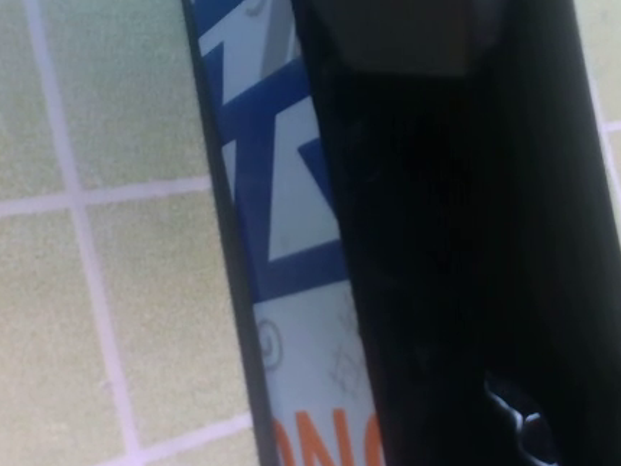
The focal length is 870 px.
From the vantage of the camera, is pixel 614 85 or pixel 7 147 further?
pixel 614 85

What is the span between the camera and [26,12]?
16.1 cm

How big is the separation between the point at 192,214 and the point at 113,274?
2.1cm

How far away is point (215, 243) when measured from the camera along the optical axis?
0.17 meters

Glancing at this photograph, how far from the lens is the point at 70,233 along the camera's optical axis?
0.515 feet

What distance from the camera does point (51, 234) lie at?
155 millimetres

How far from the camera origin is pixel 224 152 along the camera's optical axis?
174mm

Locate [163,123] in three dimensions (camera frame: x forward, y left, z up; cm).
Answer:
(17.2, 2.9, 2.1)

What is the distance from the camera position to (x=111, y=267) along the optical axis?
160 mm

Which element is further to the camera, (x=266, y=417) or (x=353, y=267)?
(x=266, y=417)

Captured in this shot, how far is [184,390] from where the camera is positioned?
162 mm

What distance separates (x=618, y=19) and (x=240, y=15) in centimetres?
18.1

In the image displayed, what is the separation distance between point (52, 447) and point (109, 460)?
0.40 inches

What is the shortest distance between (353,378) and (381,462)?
0.01 meters

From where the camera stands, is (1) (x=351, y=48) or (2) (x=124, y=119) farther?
(2) (x=124, y=119)

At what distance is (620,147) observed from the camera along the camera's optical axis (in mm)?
272

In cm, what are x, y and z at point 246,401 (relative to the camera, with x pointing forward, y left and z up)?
(16.9, 1.2, -3.3)
